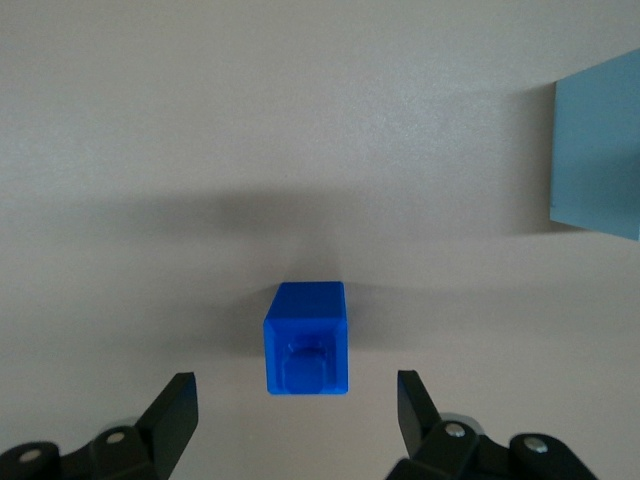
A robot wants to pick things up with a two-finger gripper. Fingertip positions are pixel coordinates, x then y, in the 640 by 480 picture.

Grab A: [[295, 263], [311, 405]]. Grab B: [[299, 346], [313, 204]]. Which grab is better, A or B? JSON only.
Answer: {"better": "A", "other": "finger_hits_object"}

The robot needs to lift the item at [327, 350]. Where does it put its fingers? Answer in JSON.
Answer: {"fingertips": [[251, 340], [365, 339]]}

